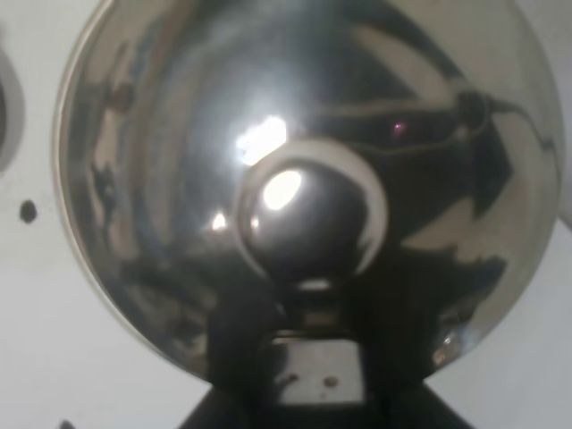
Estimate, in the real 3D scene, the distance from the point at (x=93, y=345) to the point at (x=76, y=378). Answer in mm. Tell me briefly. Around 17mm, point to point.
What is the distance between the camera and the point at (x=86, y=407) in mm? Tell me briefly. About 266mm from the camera.
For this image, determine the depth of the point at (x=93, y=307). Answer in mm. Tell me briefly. Estimated at 268mm.
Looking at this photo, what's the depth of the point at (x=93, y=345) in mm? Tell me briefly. Somewhere near 267mm.
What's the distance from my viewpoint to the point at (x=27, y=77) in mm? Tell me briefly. I'd estimate 272mm.
